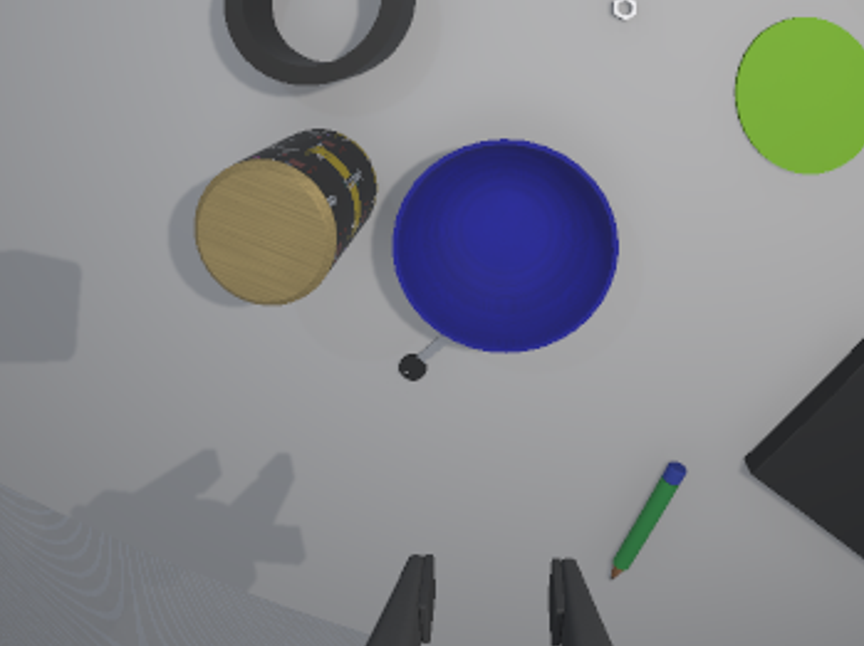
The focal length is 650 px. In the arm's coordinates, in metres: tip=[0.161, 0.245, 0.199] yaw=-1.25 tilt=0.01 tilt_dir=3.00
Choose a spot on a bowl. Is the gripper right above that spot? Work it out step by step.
Bowl: at (506, 246)
Where the gripper would land: (504, 221)
Error right in the picture ~ 0.002 m
Error up in the picture ~ -0.015 m
Picture right, in the arm's axes = (cos(yaw), sin(yaw)) = (cos(-1.25), sin(-1.25)) = (0.315, -0.949)
Picture up, in the arm's axes = (-sin(yaw), cos(yaw)) = (0.949, 0.315)
Move = error right * picture right + error up * picture up = 0.002 * (0.315, -0.949) + (-0.015) * (0.949, 0.315) = (-0.014, -0.007) m
New position = tip + move = (0.161, 0.245) + (-0.014, -0.007) = (0.147, 0.238) m
Length of the move = sqrt((-0.014)**2 + (-0.007)**2) = 0.016 m
Lined up (within 0.02 m)? 0.016 < 0.02, so yes
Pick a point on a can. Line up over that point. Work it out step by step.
Can: at (285, 216)
Where the gripper would land: (504, 221)
Error right in the picture ~ -0.100 m
Error up in the picture ~ 0.032 m
Picture right, in the arm's axes = (cos(yaw), sin(yaw)) = (cos(-1.25), sin(-1.25)) = (0.315, -0.949)
Picture up, in the arm's axes = (-sin(yaw), cos(yaw)) = (0.949, 0.315)
Move = error right * picture right + error up * picture up = -0.100 * (0.315, -0.949) + 0.032 * (0.949, 0.315) = (-0.001, 0.105) m
New position = tip + move = (0.161, 0.245) + (-0.001, 0.105) = (0.160, 0.350) m
Length of the move = sqrt((-0.001)**2 + 0.105**2) = 0.105 m
Lined up already (within 0.02 m)? 0.105 >= 0.02, so no
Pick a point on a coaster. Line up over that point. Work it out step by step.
Coaster: at (805, 95)
Where the gripper would land: (504, 221)
Error right in the picture ~ 0.183 m
Error up in the picture ~ 0.095 m
Picture right, in the arm's axes = (cos(yaw), sin(yaw)) = (cos(-1.25), sin(-1.25)) = (0.315, -0.949)
Picture up, in the arm's axes = (-sin(yaw), cos(yaw)) = (0.949, 0.315)
Move = error right * picture right + error up * picture up = 0.183 * (0.315, -0.949) + 0.095 * (0.949, 0.315) = (0.148, -0.144) m
New position = tip + move = (0.161, 0.245) + (0.148, -0.144) = (0.309, 0.101) m
Length of the move = sqrt(0.148**2 + (-0.144)**2) = 0.206 m
Lined up already (within 0.02 m)? 0.206 >= 0.02, so no
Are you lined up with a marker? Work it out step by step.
Marker: at (649, 516)
Where the gripper would land: (504, 221)
Error right in the picture ~ 0.119 m
Error up in the picture ~ -0.222 m
Picture right, in the arm's axes = (cos(yaw), sin(yaw)) = (cos(-1.25), sin(-1.25)) = (0.315, -0.949)
Picture up, in the arm's axes = (-sin(yaw), cos(yaw)) = (0.949, 0.315)
Move = error right * picture right + error up * picture up = 0.119 * (0.315, -0.949) + (-0.222) * (0.949, 0.315) = (-0.173, -0.183) m
New position = tip + move = (0.161, 0.245) + (-0.173, -0.183) = (-0.012, 0.062) m
Length of the move = sqrt((-0.173)**2 + (-0.183)**2) = 0.252 m
Lined up (within 0.02 m)? 0.252 >= 0.02, so no
